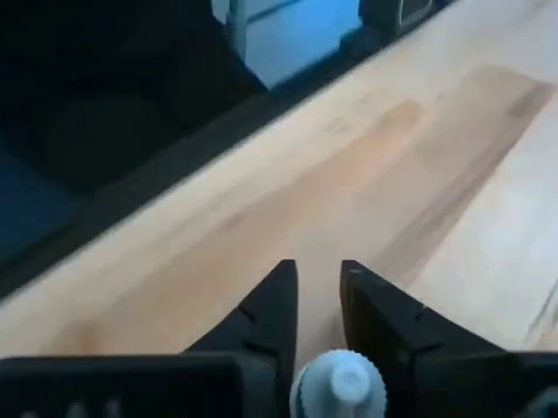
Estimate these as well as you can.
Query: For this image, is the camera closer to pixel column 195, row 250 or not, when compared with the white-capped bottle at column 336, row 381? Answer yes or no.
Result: No.
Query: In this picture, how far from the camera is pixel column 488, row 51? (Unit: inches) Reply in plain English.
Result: The z-distance from the camera to pixel column 488, row 51 is 9 inches.
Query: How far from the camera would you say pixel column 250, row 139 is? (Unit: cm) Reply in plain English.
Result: The camera is separated from pixel column 250, row 139 by 18 centimeters.
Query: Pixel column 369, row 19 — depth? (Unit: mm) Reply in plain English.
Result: The estimated depth of pixel column 369, row 19 from the camera is 234 millimeters.
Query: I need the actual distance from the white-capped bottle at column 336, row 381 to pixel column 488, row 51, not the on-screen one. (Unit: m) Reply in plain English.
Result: Between the white-capped bottle at column 336, row 381 and pixel column 488, row 51, the distance is 0.25 meters.
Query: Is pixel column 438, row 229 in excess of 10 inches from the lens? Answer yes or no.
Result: No.
